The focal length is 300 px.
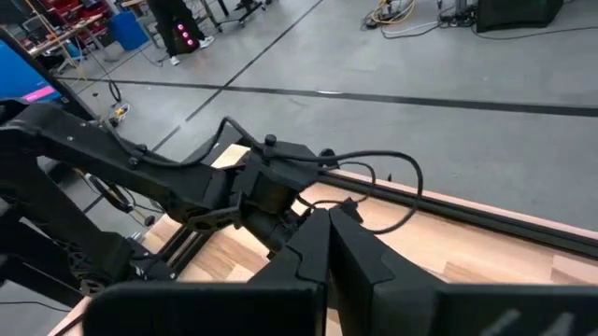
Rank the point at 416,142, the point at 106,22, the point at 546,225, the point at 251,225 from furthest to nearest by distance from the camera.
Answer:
1. the point at 106,22
2. the point at 416,142
3. the point at 546,225
4. the point at 251,225

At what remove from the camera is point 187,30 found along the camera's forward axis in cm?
449.5

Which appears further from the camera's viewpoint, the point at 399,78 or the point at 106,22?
the point at 106,22

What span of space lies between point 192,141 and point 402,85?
73.81 inches

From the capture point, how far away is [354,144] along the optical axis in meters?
2.058

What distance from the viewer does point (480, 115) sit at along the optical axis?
6.096ft

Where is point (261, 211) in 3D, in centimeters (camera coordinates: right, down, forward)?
(-4.5, 5.1, 36.0)

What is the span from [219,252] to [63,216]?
0.276m

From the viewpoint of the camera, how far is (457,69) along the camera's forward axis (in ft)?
7.379

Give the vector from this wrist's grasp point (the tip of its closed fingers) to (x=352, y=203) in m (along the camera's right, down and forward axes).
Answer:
(0.052, 0.022, 0.243)

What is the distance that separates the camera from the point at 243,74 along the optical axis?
3457mm

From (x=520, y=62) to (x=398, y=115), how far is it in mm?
909

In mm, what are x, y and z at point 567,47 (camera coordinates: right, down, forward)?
(1798, -815, 2016)

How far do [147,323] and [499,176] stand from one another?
1.818 m

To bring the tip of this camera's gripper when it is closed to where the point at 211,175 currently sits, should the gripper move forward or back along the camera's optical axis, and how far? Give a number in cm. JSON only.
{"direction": "forward", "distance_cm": 25.6}

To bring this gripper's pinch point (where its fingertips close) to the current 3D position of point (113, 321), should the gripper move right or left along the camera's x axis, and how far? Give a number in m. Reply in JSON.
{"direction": "left", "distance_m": 0.033}

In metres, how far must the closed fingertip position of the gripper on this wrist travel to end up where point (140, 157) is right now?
0.284

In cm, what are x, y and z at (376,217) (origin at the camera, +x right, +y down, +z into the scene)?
(13.7, 8.8, 54.1)

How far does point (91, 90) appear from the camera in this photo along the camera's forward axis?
4.687 m

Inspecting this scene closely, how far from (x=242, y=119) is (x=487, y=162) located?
1968mm

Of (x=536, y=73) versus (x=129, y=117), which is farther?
(x=129, y=117)

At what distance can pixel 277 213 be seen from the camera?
353mm

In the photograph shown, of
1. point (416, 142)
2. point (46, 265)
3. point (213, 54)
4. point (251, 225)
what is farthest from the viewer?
point (213, 54)

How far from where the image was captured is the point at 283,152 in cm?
32.1

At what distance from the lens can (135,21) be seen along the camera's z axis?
17.924ft

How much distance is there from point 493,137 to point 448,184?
1.399ft

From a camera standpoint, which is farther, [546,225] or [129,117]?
[129,117]
